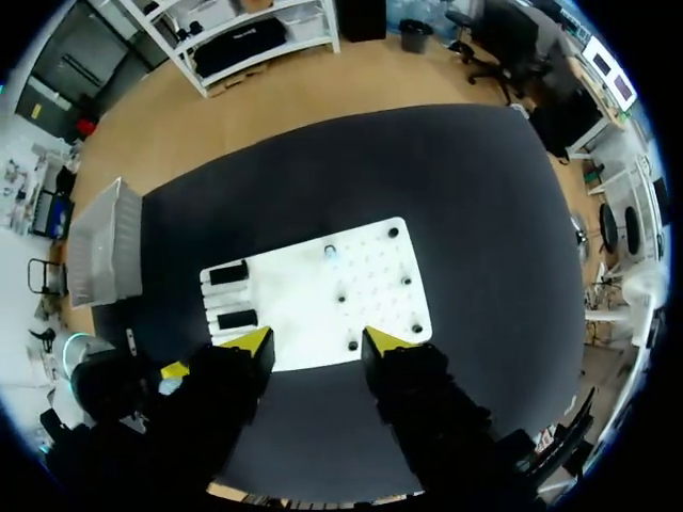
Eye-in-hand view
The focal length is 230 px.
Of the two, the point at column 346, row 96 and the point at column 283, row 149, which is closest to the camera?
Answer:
The point at column 283, row 149.
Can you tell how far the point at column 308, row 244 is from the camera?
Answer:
About 28.5 centimeters.
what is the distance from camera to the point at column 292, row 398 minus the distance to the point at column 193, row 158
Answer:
About -104.2 centimeters.
